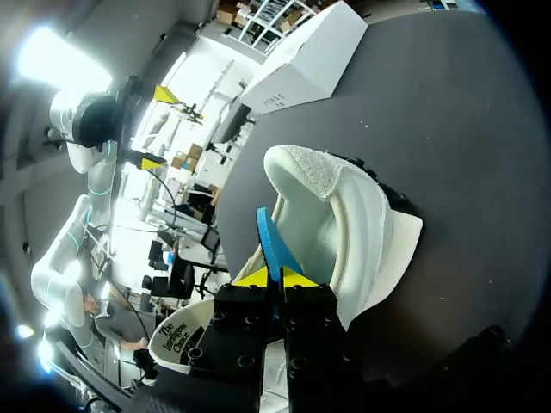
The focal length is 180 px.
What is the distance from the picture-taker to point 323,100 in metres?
0.301

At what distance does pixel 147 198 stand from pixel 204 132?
2743 mm

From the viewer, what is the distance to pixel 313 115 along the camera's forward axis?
30.9cm

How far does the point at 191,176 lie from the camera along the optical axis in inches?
151.27

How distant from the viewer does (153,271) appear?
3879mm

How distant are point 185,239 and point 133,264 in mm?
3381

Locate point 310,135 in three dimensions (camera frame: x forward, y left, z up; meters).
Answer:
(0.295, -0.057, 0.116)

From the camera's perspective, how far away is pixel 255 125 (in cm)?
62.1

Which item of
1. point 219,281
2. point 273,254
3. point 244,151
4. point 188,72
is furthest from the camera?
point 188,72

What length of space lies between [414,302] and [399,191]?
0.321 ft

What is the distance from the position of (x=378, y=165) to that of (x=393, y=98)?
0.100m

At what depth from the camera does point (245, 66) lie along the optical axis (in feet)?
11.838

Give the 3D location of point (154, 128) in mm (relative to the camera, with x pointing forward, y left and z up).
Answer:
(1136, 984, 598)

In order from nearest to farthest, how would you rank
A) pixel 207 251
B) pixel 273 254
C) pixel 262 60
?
pixel 273 254, pixel 207 251, pixel 262 60

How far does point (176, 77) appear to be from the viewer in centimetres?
315.7

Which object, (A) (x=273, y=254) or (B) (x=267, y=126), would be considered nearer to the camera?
(A) (x=273, y=254)

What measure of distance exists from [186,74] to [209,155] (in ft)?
7.607

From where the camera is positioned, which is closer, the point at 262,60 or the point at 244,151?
the point at 244,151

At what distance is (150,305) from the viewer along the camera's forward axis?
320.6 cm

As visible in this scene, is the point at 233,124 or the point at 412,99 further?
the point at 233,124

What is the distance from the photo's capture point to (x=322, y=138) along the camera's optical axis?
0.865ft

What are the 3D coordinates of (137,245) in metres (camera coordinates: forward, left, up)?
(3.749, 3.750, -1.149)

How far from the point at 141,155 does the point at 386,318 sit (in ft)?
1.178
